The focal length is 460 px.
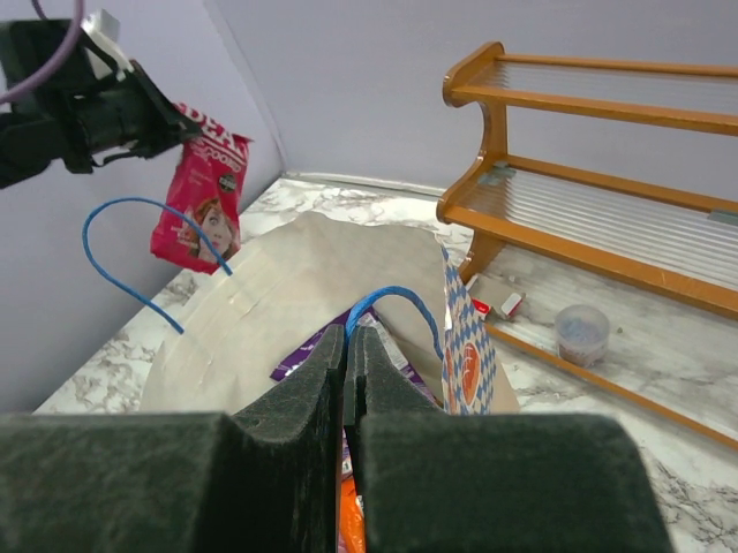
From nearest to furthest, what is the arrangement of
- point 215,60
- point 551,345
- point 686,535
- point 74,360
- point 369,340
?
point 369,340 < point 686,535 < point 551,345 < point 74,360 < point 215,60

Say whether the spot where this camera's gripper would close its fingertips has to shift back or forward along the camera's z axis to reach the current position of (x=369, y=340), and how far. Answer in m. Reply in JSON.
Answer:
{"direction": "back", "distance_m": 0.024}

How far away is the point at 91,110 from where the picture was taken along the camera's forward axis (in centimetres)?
45.4

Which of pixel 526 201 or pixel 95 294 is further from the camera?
pixel 95 294

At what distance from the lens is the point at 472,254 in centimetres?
64.4

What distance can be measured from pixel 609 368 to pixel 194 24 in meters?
0.88

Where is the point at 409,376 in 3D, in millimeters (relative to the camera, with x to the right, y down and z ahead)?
(41, 103, 478)

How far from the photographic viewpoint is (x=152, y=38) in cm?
76.4

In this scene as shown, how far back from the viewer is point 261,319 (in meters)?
0.45

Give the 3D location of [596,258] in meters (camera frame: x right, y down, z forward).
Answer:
(0.228, -0.020, 0.455)

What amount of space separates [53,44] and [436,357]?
477 mm

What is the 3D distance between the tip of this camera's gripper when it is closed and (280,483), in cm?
10.4

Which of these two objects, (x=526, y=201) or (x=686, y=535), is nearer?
(x=686, y=535)

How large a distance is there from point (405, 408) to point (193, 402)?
378mm

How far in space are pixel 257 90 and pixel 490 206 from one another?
2.040ft

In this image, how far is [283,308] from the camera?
1.495 feet

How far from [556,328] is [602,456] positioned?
53.8cm

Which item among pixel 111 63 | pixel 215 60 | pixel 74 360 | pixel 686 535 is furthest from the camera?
pixel 215 60

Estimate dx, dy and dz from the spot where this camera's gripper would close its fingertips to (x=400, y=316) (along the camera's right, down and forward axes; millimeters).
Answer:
(38, 21, 330)

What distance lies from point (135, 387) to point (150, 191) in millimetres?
354

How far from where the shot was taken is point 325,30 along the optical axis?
2.478 ft

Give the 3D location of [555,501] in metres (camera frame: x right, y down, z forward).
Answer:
(0.012, 0.015, 0.030)

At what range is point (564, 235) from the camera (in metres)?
0.50

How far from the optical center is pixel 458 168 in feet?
2.65

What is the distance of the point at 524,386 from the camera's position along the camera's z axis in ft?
1.77

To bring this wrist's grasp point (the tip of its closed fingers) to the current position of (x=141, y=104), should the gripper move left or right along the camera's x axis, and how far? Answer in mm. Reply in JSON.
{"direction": "left", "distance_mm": 252}

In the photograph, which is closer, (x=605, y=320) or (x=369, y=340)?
(x=369, y=340)
